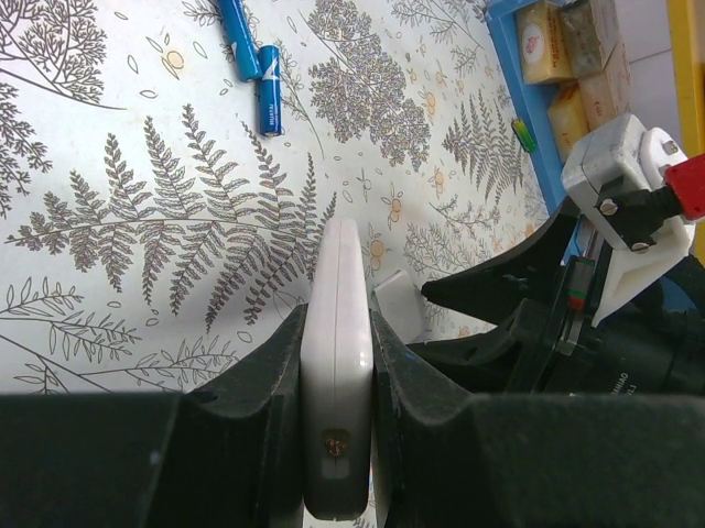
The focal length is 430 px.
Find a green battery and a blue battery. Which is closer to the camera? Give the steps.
Green battery: pixel (520, 127), depth ≈ 43.1 cm
Blue battery: pixel (270, 85), depth ≈ 21.1 cm
Comparison: 21.1 < 43.1
Closer: blue battery
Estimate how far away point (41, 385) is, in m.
0.151
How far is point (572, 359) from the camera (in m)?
0.186
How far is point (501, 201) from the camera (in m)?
0.414
